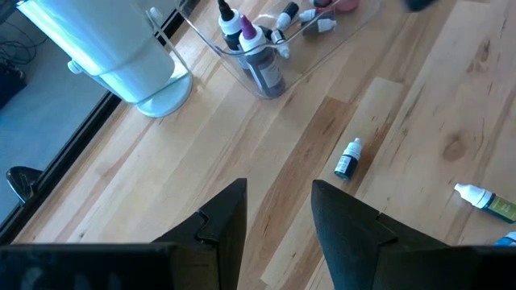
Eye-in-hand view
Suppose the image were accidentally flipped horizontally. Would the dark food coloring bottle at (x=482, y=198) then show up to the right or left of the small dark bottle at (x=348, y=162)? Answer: left
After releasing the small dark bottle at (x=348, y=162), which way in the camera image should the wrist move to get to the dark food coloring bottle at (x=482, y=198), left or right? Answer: right
